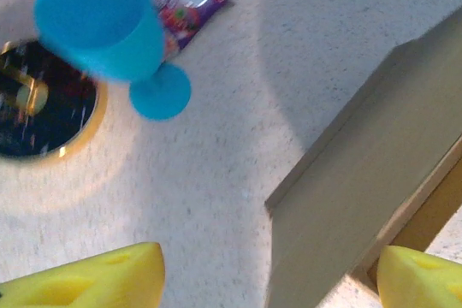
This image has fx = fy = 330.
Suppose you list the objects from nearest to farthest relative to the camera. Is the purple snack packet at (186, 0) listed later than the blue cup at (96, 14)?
yes

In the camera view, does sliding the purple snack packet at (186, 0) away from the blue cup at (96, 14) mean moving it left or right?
right

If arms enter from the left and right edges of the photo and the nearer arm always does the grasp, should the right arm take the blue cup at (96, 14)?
no

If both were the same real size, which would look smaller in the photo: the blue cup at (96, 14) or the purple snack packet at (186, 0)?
the purple snack packet

